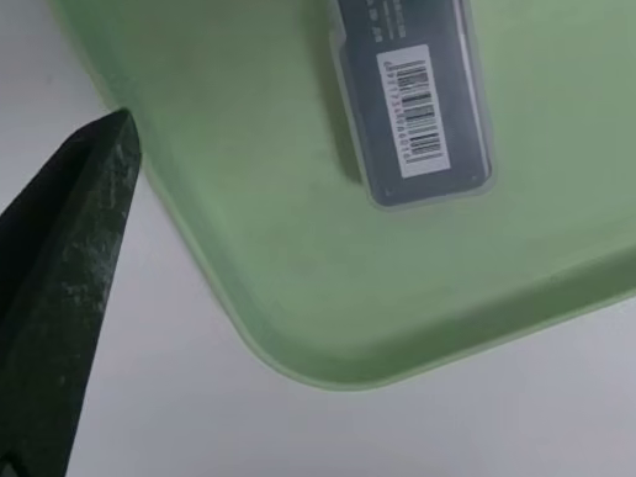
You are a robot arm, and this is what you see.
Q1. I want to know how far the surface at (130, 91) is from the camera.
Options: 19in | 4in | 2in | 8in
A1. 8in

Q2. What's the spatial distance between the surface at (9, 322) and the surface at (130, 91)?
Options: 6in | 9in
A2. 6in

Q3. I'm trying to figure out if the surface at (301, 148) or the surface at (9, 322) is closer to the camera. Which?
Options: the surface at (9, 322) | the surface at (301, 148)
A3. the surface at (9, 322)

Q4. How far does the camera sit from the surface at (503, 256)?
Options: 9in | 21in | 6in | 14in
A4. 9in

